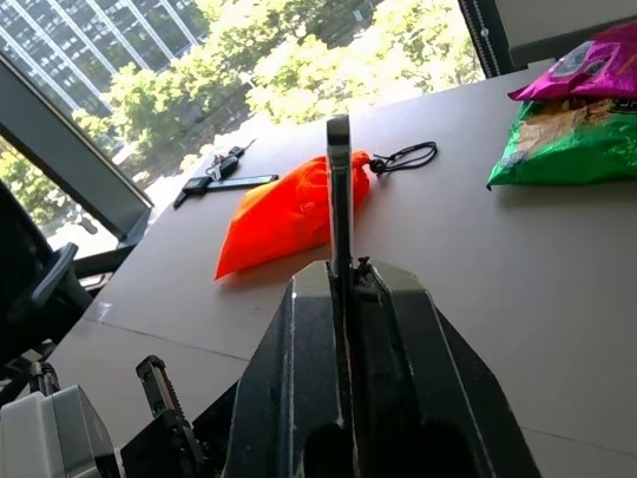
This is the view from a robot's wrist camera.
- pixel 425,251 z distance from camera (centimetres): 41.4
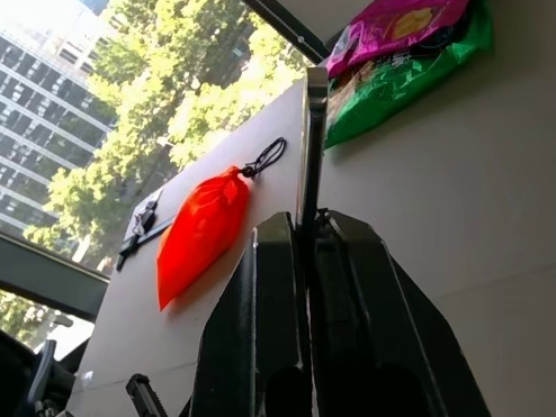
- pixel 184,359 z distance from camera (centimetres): 52.3
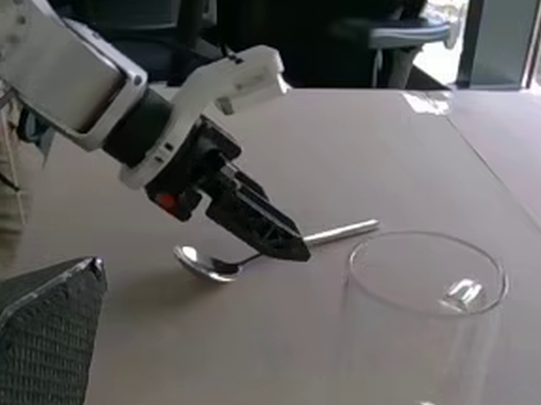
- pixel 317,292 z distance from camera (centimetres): 47.7
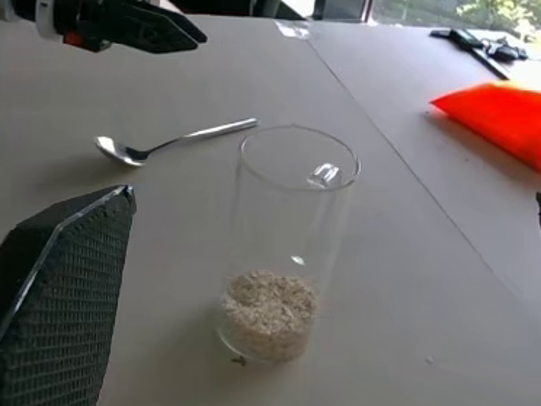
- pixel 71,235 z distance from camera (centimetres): 7.7
